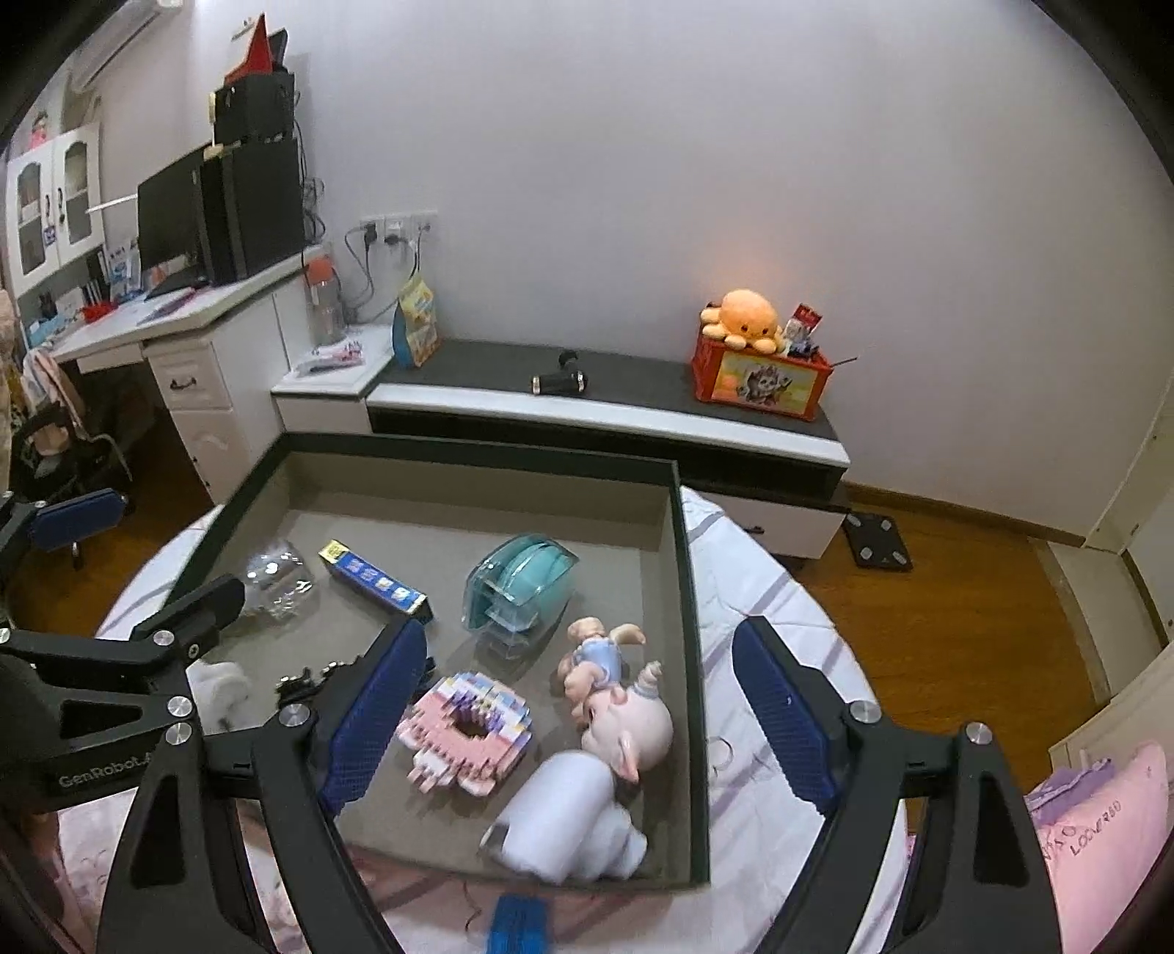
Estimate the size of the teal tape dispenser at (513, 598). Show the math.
True size ≈ 5.8 cm
Endpoints: (497, 640), (540, 534)
Apparent size = √((540 − 497)² + (640 − 534)²) = 114 px
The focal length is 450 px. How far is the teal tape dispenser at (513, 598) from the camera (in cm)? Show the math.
Distance = focal length × true size ÷ apparent size = 450 × 5.8 ÷ 114 = 22.9 cm
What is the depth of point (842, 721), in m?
0.068
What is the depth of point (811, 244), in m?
0.926
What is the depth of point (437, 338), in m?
1.179
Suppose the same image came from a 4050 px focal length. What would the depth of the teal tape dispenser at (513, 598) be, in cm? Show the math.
Distance = focal length × true size ÷ apparent size = 4050 × 5.8 ÷ 114 = 206.1 cm
